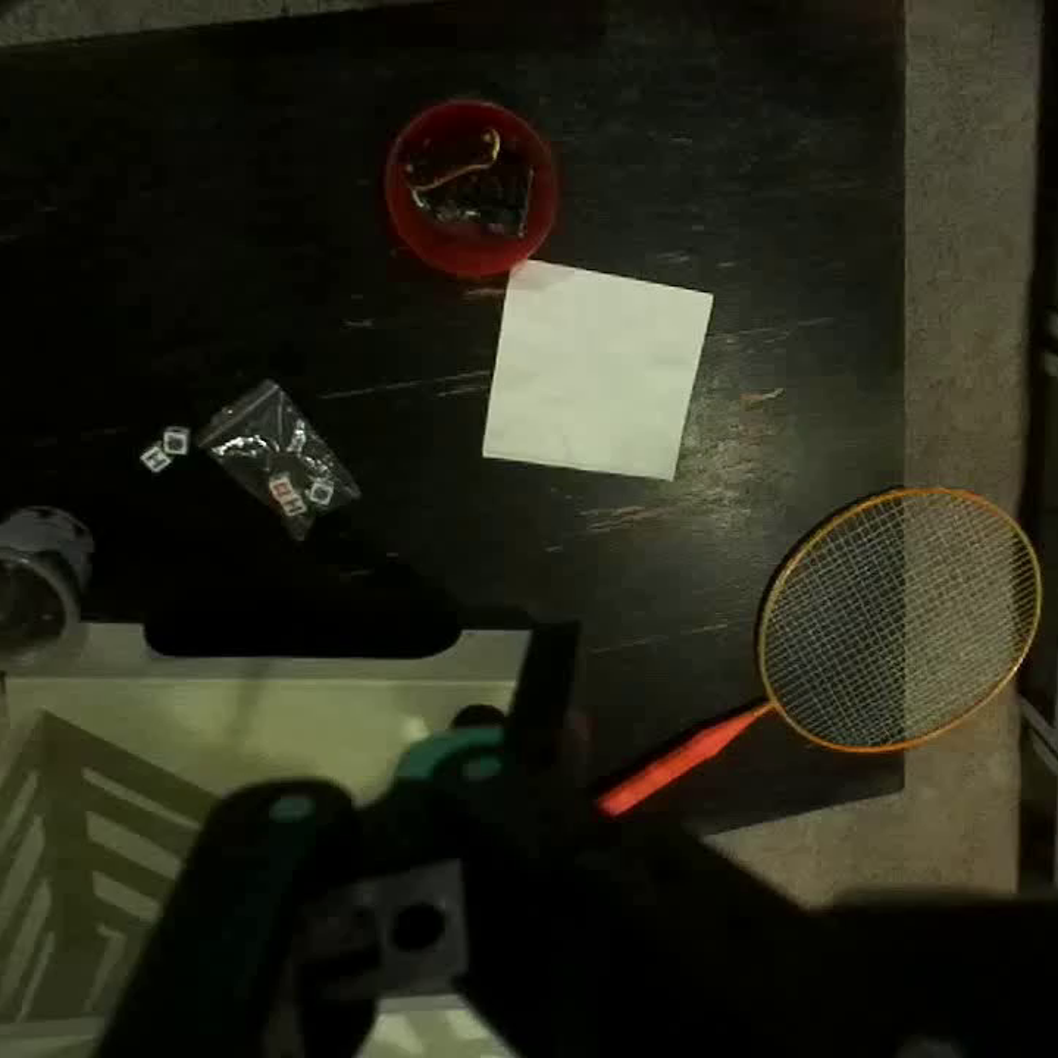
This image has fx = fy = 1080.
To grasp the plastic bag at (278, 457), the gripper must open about 7.3 cm.
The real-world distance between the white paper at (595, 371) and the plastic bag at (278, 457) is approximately 26.3 cm.
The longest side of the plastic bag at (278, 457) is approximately 11.0 cm.
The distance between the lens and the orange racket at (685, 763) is 103.8 cm.
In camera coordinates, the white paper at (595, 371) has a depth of 88.9 cm.
